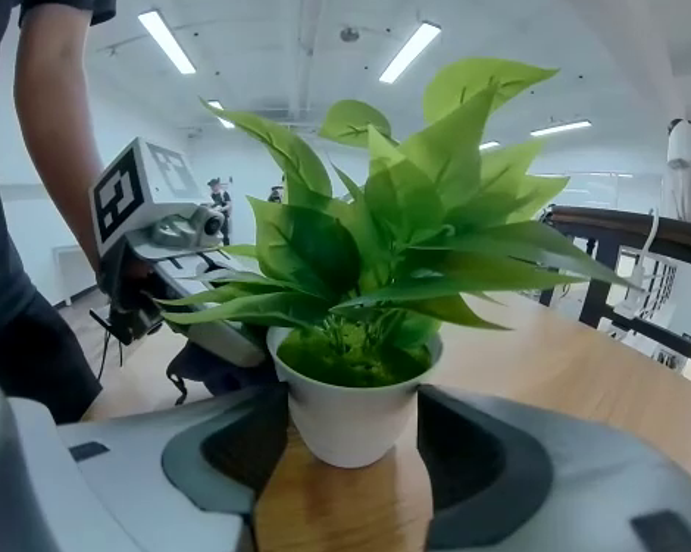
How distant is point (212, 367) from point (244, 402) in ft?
0.29

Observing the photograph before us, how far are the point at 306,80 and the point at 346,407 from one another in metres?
4.52

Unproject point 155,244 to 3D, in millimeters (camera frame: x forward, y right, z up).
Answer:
(135, -143, 24)

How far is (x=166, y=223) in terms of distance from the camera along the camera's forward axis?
0.14 meters

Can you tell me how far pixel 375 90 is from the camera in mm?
3318

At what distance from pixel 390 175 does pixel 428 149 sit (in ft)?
0.08

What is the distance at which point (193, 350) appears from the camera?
14.3 cm

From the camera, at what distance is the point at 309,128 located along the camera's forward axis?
169.42 inches

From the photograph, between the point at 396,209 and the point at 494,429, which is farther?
the point at 396,209

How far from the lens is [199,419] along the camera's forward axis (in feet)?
0.20

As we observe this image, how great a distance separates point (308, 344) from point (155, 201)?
0.14 meters

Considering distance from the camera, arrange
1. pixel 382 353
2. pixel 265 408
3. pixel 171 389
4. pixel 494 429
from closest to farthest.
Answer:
pixel 494 429 → pixel 265 408 → pixel 382 353 → pixel 171 389

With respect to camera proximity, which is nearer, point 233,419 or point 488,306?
point 233,419

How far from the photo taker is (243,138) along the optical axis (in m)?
4.39

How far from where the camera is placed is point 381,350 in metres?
0.12

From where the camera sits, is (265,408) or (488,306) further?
(488,306)

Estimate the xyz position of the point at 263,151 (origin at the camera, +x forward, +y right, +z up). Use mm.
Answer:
(4602, -1901, 2904)

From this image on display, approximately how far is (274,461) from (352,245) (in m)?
0.12

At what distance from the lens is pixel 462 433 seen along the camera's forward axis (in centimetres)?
6.8

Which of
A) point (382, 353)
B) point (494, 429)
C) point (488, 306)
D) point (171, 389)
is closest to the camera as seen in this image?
point (494, 429)

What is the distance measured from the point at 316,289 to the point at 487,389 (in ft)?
0.72

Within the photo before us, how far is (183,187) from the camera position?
16.1 centimetres

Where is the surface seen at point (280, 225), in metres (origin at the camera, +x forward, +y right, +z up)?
(0.111, -0.034, 0.026)
